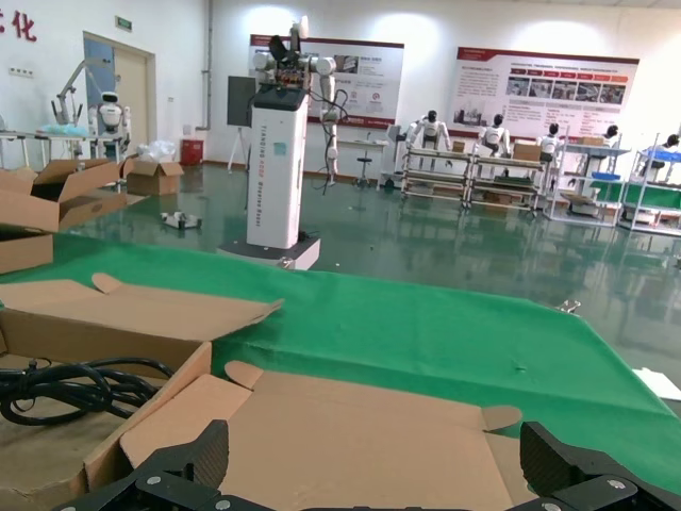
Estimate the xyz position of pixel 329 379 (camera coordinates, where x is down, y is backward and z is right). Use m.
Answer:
(0.137, -0.469, -0.015)

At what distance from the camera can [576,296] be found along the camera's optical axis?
3.21m

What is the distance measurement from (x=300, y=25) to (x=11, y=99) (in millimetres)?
4264

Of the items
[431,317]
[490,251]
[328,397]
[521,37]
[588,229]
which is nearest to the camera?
[328,397]

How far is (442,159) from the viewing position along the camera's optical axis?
6185mm

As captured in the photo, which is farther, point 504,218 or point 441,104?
point 441,104

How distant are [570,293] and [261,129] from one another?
8.663 feet

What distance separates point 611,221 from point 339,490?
6.22 m

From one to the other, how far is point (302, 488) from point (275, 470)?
26mm

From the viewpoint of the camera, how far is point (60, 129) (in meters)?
4.88

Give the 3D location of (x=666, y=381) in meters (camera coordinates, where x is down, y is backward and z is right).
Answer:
(0.654, -2.180, 1.714)

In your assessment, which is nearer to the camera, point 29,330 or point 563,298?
point 29,330

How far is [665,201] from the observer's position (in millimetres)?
4822

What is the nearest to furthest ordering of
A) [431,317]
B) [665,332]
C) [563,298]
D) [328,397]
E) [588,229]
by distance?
[328,397] < [431,317] < [665,332] < [563,298] < [588,229]

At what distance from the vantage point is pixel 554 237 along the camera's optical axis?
4.86 m

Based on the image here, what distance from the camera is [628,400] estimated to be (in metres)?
0.50

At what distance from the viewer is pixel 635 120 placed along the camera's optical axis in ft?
18.91

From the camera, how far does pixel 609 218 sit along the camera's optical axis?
550.4 centimetres

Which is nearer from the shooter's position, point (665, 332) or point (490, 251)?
point (665, 332)

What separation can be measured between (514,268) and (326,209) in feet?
7.75

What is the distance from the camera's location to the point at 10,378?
32.8 centimetres

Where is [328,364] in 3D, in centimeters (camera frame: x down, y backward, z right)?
(12.9, -50.8, -1.8)

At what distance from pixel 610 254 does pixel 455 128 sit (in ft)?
9.74
